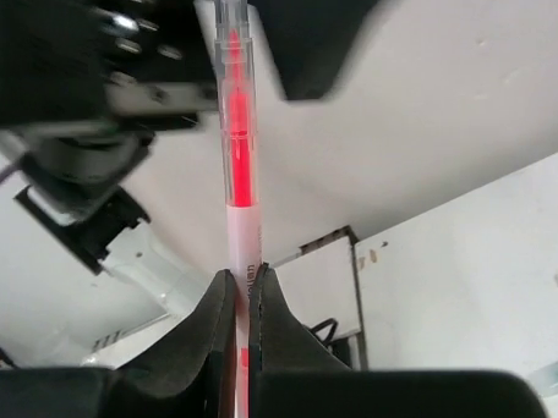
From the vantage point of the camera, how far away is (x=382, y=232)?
72.2cm

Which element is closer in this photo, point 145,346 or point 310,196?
point 310,196

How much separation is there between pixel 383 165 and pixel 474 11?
9.02 inches

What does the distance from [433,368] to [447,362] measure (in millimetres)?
15

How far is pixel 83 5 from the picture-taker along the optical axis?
168 mm

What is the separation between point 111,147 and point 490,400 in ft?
0.760

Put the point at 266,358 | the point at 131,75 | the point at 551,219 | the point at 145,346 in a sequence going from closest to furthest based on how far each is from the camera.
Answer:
the point at 266,358 < the point at 131,75 < the point at 551,219 < the point at 145,346

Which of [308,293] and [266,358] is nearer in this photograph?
[266,358]

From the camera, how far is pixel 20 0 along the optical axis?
0.504 feet

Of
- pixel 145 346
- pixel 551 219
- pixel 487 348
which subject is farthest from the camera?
pixel 145 346

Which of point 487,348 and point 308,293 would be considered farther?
point 308,293

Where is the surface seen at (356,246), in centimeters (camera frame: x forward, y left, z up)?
(73.1, -11.6, -5.6)

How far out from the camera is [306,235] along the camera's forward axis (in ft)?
2.596

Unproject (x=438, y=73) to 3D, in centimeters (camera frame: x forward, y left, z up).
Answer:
(63.3, -20.7, 17.5)

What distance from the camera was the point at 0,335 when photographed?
3.275 ft

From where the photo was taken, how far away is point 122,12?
0.177m

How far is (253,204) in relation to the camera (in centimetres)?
13.5

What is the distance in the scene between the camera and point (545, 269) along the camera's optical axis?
51.6cm

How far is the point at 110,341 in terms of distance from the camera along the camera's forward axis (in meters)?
0.952

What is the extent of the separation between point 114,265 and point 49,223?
82mm

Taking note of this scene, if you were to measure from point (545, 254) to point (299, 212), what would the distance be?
0.355 meters

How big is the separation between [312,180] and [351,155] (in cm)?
7.0

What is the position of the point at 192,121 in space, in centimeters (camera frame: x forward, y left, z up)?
(18.8, 3.4, 3.4)
